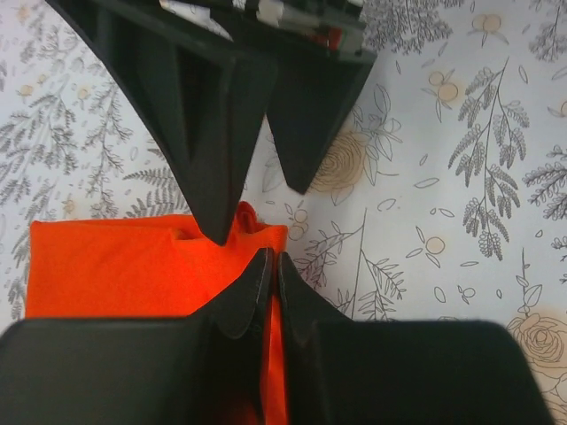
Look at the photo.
Could you estimate how far the point at column 523, row 211 is from the camera? (Unit: metres) Digits only.
0.175

Say how much deeper the point at column 27, row 107 sits than the point at column 233, row 312. (Unit: metres) Digits only.
0.220

Depth of the point at column 345, row 302 from the viewer? (Unit: metres) Digits only.
0.192

Which sits in front relative to the camera, the point at column 383, row 234 or the point at column 209, row 381?
point at column 209, row 381

What depth does the camera see the point at column 172, row 155 at? (Unit: metres) Digits only.
0.139

